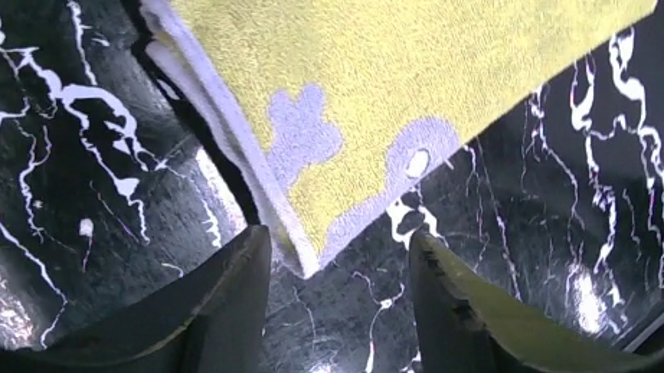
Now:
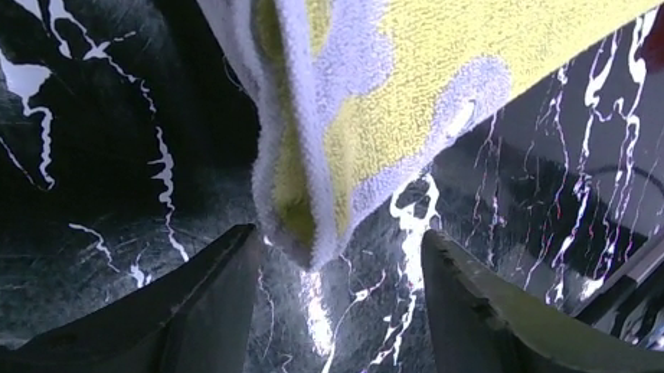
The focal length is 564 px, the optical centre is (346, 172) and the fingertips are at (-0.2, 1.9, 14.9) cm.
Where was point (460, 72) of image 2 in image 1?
[400, 133]
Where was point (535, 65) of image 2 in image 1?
[476, 114]
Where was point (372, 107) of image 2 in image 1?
[332, 168]
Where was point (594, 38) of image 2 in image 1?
[535, 81]
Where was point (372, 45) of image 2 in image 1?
[320, 131]
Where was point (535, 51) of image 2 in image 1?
[471, 104]
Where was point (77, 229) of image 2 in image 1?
[166, 266]
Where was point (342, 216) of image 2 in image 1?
[318, 241]
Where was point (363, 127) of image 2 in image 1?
[328, 182]
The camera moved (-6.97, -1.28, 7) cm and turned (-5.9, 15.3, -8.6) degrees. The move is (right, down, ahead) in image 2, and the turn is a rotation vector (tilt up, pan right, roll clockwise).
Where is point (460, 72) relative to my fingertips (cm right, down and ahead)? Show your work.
Same point in image 1: (400, 133)
Lens distortion: small
Without the rotation = (400, 133) rotated by (5.9, -15.3, 8.6) degrees = (258, 71)
Parallax in x = 258 − 460 = -202 px
Pixels from centre = 258 − 346 = -88 px
Depth = (focal length × move right − pixels from centre × move ahead) ÷ parallax = (564 × (-6.97) − (-88) × 7) ÷ (-202) = (-3931.08 − (-616)) ÷ (-202) = -3315.08 ÷ (-202) = 16.4 cm
Right of the camera = (x − centre x) × depth ÷ focal length = (460 − 346) × 16.4 ÷ 564 = 3.3 cm
Down from the camera = (y − centre y) × depth ÷ focal length = (72 − 172) × 16.4 ÷ 564 = -2.9 cm
From the fingertips = (right, down, depth) − fingertips = (3.3, -2.9, 16.4) − (-0.2, 1.9, 14.9) = (3.5, -4.8, 1.5) cm
Would the fingertips close on that exact spot? no
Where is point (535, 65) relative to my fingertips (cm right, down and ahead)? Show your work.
Same point in image 1: (476, 114)
Lens distortion: small
Without the rotation = (476, 114) rotated by (5.9, -15.3, 8.6) degrees = (336, 65)
Parallax in x = 336 − 535 = -199 px
Pixels from centre = 336 − 346 = -10 px
Depth = (focal length × move right − pixels from centre × move ahead) ÷ parallax = (564 × (-6.97) − (-10) × 7) ÷ (-199) = (-3931.08 − (-70)) ÷ (-199) = -3861.08 ÷ (-199) = 19.4 cm
Right of the camera = (x − centre x) × depth ÷ focal length = (535 − 346) × 19.4 ÷ 564 = 6.5 cm
Down from the camera = (y − centre y) × depth ÷ focal length = (65 − 172) × 19.4 ÷ 564 = -3.7 cm
From the fingertips = (right, down, depth) − fingertips = (6.5, -3.7, 19.4) − (-0.2, 1.9, 14.9) = (6.7, -5.6, 4.5) cm
Would the fingertips close on that exact spot? no
